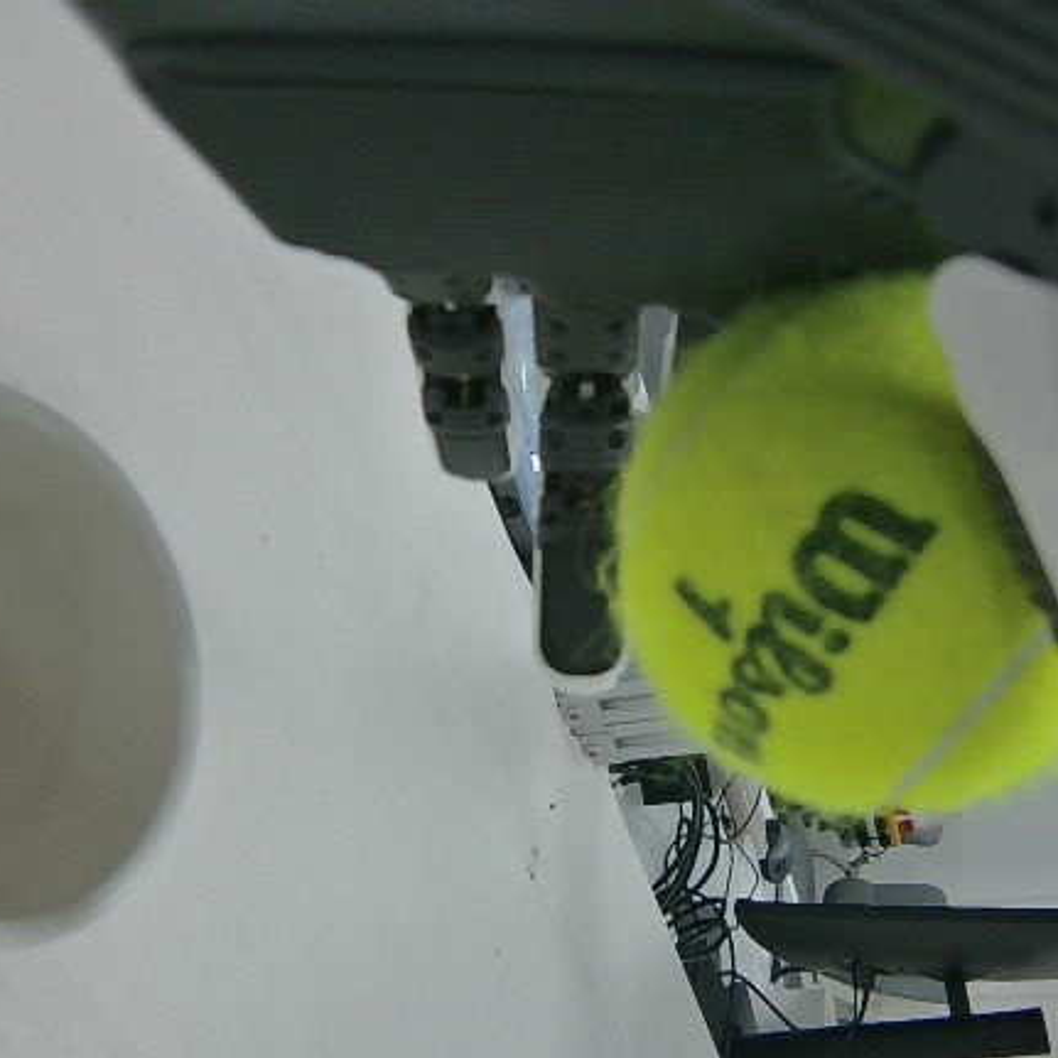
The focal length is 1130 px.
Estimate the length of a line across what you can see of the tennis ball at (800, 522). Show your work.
Real span ≈ 5.3 cm
Endpoints: (724, 329), (914, 811)
Span in the image = √((914 − 724)² + (811 − 329)²) = 518 px
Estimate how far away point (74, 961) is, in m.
0.31
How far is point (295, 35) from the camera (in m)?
0.08
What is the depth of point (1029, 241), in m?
0.07
